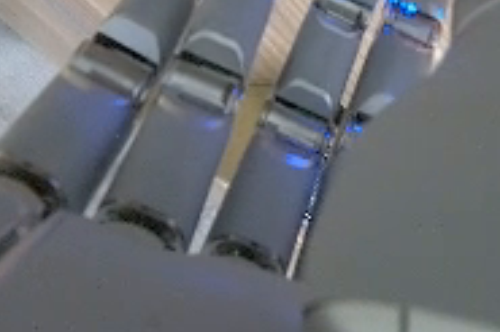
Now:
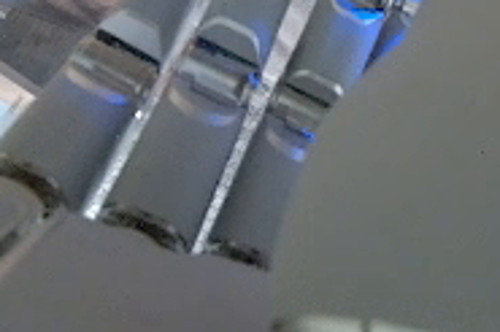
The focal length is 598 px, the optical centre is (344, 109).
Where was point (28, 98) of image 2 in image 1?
out of view
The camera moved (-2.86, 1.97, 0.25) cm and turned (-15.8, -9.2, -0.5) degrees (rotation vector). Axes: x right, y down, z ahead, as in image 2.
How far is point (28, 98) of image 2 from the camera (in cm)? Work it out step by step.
Match in image 1: out of view, so can't triangulate
Depth: about 72.3 cm
